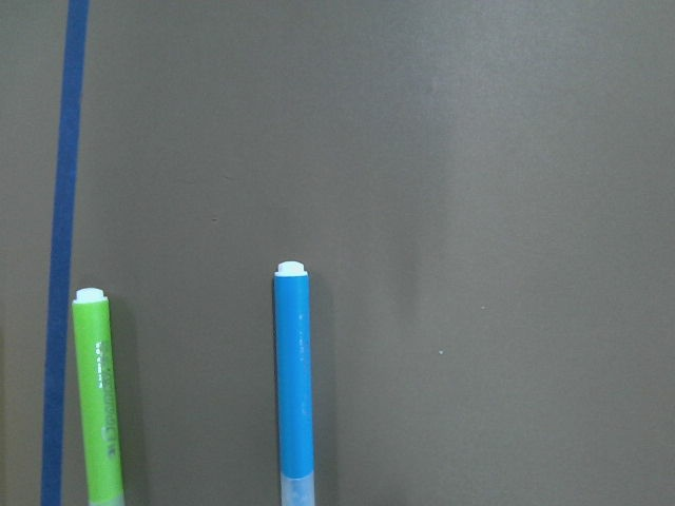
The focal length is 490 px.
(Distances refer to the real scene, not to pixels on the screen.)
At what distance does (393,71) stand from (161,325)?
0.166 metres

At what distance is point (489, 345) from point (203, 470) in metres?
0.152

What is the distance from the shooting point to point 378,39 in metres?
0.233

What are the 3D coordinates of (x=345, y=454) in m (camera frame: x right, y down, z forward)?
(0.004, 0.098, 0.235)

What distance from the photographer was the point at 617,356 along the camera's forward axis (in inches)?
9.09

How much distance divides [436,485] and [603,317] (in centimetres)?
11.3

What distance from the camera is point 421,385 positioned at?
0.767 feet

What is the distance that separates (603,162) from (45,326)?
0.281m

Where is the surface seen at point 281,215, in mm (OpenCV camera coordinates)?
(-27, -17, 235)

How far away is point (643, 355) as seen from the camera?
230 mm

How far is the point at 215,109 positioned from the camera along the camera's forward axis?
236mm

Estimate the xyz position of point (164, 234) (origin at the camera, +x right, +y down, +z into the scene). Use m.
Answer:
(-0.085, -0.008, 0.237)

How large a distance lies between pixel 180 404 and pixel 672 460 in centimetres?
23.7

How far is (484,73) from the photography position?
23.1cm

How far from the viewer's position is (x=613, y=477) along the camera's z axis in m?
0.231

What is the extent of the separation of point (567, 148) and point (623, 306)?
0.080m

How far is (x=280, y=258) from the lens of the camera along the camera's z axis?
235 mm

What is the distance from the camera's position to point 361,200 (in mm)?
234
